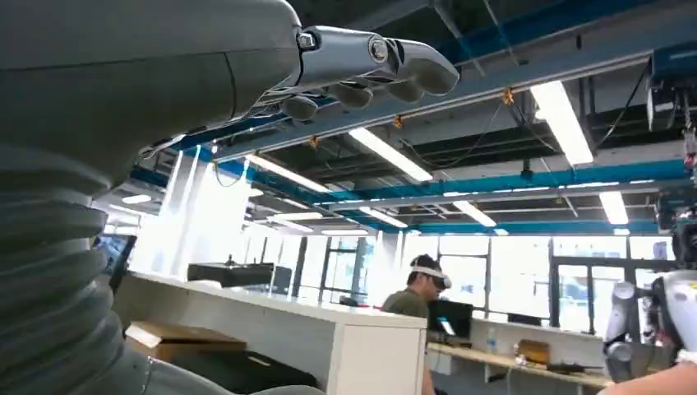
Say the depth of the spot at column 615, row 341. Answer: Estimated at 5.4 ft.
